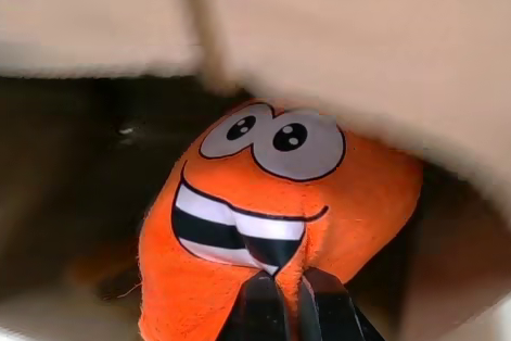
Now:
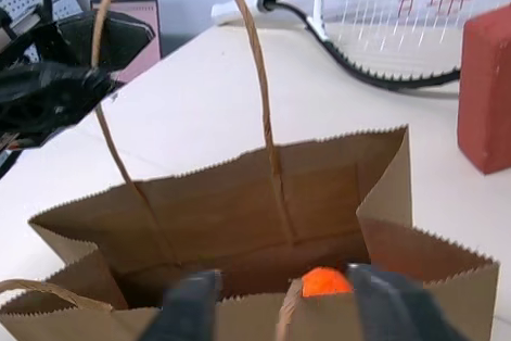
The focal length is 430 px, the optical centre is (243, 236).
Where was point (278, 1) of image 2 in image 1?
out of view
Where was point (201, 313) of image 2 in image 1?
on the gripper
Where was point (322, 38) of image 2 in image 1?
out of view
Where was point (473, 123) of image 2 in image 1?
out of view
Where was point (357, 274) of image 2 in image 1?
on the gripper
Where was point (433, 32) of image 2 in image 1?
out of view
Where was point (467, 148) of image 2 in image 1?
out of view
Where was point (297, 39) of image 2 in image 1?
out of view
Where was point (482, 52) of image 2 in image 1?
out of view
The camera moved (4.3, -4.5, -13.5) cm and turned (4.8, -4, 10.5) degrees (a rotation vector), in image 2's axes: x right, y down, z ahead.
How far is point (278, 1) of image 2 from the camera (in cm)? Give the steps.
Same point in image 1: out of view, so can't triangulate
Estimated depth ≈ 62.8 cm
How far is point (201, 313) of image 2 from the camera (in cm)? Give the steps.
Same point in image 1: it moves with the camera, so can't triangulate
Estimated depth ≈ 7.8 cm
